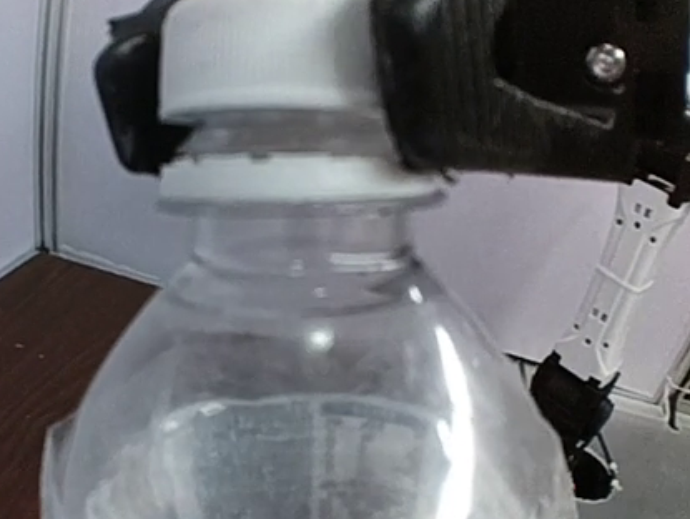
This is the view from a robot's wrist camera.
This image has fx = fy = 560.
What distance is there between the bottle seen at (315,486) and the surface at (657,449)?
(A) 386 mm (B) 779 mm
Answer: B
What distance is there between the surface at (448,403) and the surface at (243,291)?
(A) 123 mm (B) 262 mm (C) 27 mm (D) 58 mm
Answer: C
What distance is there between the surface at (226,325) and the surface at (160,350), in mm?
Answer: 9 mm
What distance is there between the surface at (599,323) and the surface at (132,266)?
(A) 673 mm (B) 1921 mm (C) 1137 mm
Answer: A
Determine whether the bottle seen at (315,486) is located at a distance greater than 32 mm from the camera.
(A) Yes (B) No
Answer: A
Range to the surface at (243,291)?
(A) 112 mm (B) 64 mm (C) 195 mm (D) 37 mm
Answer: B
